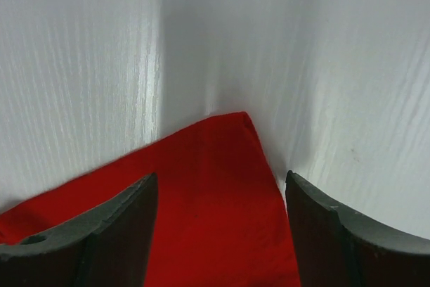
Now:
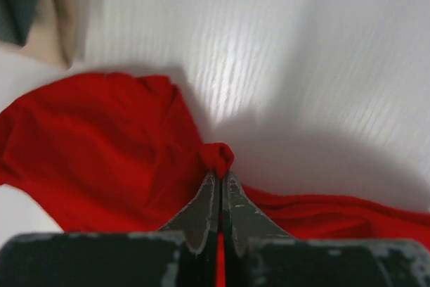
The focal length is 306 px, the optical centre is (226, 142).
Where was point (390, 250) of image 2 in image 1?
on the gripper
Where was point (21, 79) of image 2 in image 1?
out of view
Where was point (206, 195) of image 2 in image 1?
on the gripper
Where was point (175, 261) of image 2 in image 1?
on the gripper
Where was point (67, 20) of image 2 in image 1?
out of view
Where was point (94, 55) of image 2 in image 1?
out of view
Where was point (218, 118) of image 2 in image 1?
hidden
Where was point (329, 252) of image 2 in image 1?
on the gripper
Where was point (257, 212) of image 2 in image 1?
on the gripper
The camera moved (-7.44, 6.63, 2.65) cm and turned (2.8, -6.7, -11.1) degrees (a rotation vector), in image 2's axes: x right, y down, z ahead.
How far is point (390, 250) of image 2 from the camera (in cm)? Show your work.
Match in image 1: it moves with the camera, so can't triangulate
Estimated depth ≈ 3.3 cm
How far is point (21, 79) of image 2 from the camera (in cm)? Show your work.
Match in image 1: out of view, so can't triangulate
Estimated depth ≈ 18.2 cm
